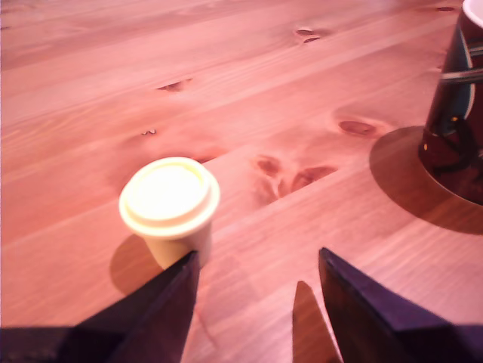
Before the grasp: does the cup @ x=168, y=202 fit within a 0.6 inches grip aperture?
No
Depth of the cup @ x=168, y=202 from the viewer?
4.6 inches
